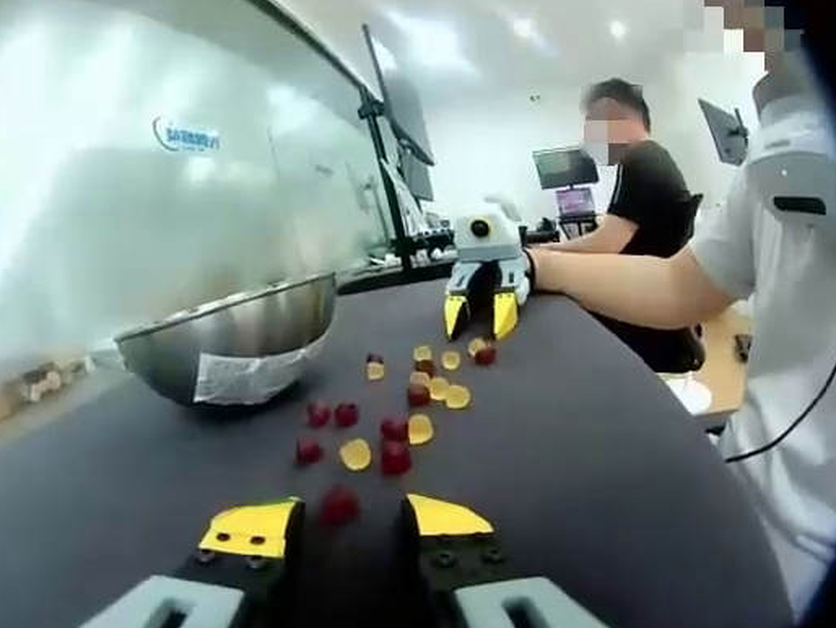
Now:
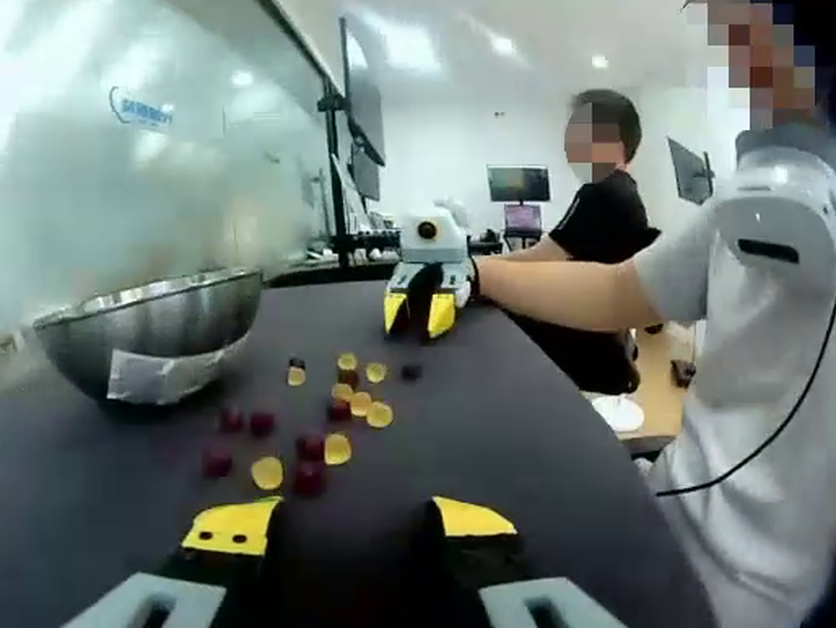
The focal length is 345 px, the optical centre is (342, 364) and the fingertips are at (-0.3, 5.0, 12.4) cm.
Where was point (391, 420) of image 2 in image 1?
[468, 401]
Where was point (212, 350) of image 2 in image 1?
[294, 349]
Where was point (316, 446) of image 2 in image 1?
[400, 429]
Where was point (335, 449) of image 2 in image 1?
[418, 430]
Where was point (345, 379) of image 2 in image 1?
[422, 368]
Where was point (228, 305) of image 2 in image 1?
[305, 306]
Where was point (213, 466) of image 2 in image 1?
[303, 454]
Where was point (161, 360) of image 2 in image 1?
[247, 360]
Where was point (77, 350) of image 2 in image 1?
[161, 358]
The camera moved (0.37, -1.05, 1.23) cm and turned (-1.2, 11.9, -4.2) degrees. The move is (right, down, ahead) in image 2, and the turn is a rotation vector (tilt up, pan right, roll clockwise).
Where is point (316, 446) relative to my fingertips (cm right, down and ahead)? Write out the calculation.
Same point in image 1: (400, 429)
Lens distortion: small
Corrected for the turn = (400, 429) rotated by (1.2, -11.9, 4.2) degrees = (323, 422)
Disparity in y = 422 − 446 = -24 px
Pixels from centre = 422 − 364 = 58 px
Depth = (focal length × move down − pixels from centre × move ahead) / disparity = (345 × (-1.05) − 58 × 1.23) / (-24) = (-362.25 − 71.34) / (-24) = -433.59 / (-24) = 18.1 cm
Right of the camera = (x − centre x) × depth / focal length = (316 − 342) × 18.1 / 345 = -1.4 cm
Down from the camera = (y − centre y) × depth / focal length = (446 − 364) × 18.1 / 345 = 4.3 cm
From the fingertips = (right, down, depth) − fingertips = (-1.4, 4.3, 18.1) − (-0.3, 5.0, 12.4) = (-1.1, -0.7, 5.7) cm
Is that point where the fingertips would close? no
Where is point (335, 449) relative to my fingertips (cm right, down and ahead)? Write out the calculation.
Same point in image 1: (418, 430)
Lens distortion: small
Corrected for the turn = (418, 430) rotated by (1.2, -11.9, 4.2) degrees = (340, 424)
Disparity in y = 424 − 449 = -25 px
Pixels from centre = 424 − 364 = 60 px
Depth = (focal length × move down − pixels from centre × move ahead) / disparity = (345 × (-1.05) − 60 × 1.23) / (-25) = (-362.25 − 73.8) / (-25) = -436.05 / (-25) = 17.4 cm
Right of the camera = (x − centre x) × depth / focal length = (335 − 342) × 17.4 / 345 = -0.4 cm
Down from the camera = (y − centre y) × depth / focal length = (449 − 364) × 17.4 / 345 = 4.3 cm
From the fingertips = (right, down, depth) − fingertips = (-0.4, 4.3, 17.4) − (-0.3, 5.0, 12.4) = (-0.1, -0.7, 5.0) cm
Is that point where the fingertips would close? no
